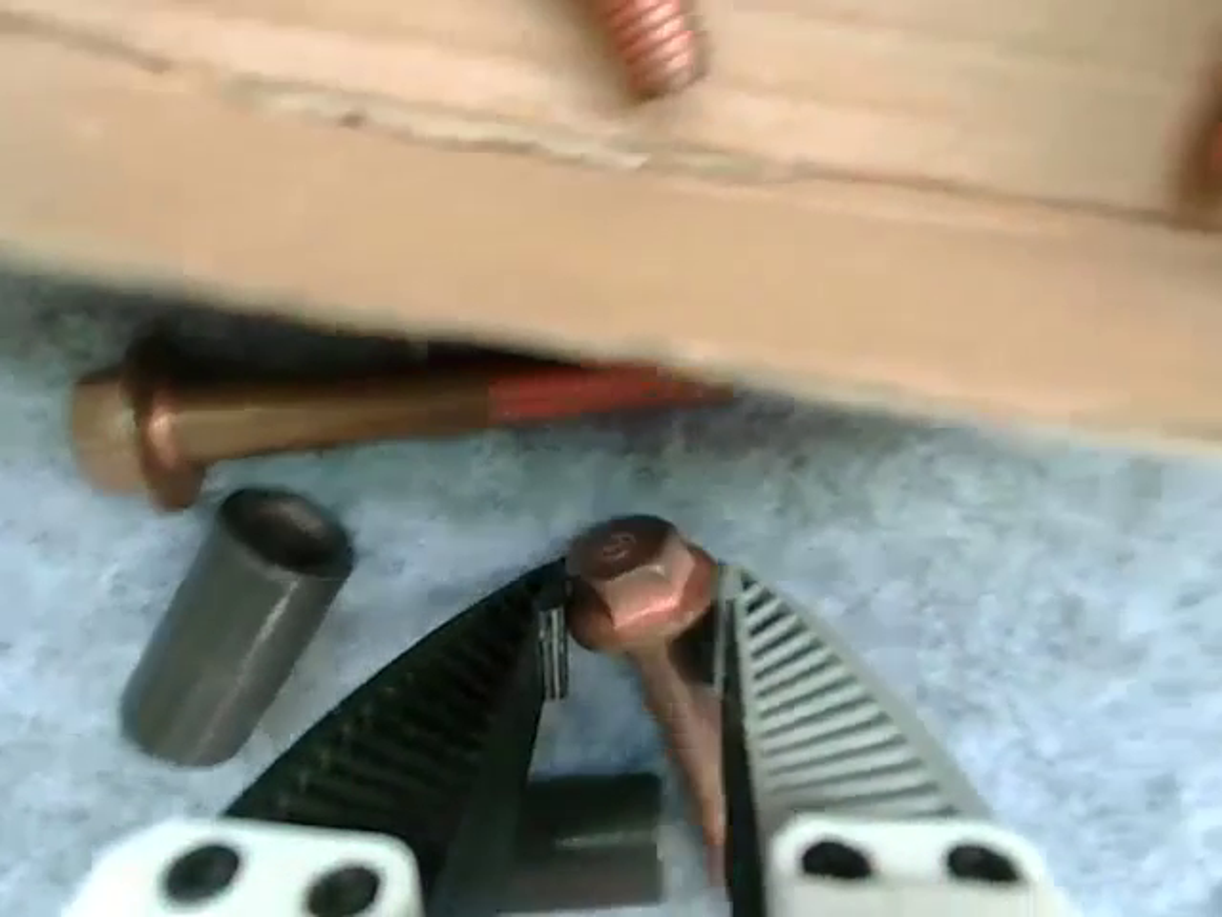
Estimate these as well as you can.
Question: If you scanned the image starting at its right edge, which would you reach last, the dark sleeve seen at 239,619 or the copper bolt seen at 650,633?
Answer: the dark sleeve

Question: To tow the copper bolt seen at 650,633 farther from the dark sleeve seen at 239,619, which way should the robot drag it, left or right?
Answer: right

